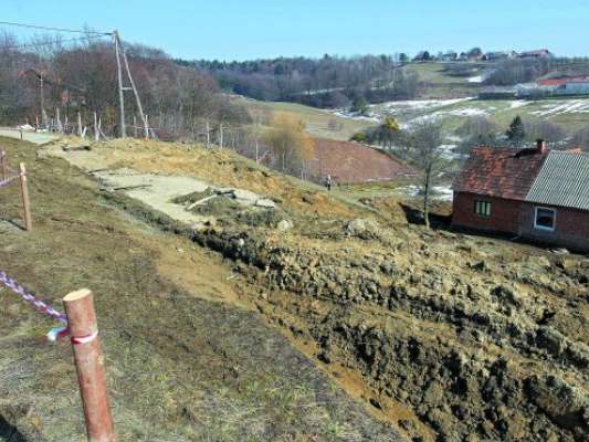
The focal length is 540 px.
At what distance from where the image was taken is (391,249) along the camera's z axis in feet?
41.5

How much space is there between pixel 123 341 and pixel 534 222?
76.4ft

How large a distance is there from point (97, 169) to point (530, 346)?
1554 centimetres

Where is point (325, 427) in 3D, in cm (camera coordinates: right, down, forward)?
(33, 220, 580)

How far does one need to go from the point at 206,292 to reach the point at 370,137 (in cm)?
6788

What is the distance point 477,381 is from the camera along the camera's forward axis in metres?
7.89

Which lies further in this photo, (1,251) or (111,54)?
(111,54)

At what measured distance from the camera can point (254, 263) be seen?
1143cm

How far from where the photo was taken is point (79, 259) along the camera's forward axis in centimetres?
929

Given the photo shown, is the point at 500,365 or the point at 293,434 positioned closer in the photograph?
the point at 293,434

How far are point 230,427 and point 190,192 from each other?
1253 centimetres

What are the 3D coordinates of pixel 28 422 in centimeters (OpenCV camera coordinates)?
(-231, 175, 482)

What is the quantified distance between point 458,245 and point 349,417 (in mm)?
10560

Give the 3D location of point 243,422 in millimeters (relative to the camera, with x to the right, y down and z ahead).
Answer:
(-513, 2043, 5540)

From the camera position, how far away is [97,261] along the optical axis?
9.45 meters

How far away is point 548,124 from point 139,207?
67304mm

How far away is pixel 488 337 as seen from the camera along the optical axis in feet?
29.6

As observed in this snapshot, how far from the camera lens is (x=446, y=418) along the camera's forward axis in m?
7.34

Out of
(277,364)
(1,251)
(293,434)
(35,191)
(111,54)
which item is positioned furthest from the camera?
(111,54)

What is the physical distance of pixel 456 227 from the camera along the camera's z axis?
95.6 feet

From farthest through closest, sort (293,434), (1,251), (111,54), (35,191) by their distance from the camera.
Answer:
(111,54) > (35,191) > (1,251) > (293,434)

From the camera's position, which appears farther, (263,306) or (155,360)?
(263,306)

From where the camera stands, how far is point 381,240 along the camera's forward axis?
530 inches
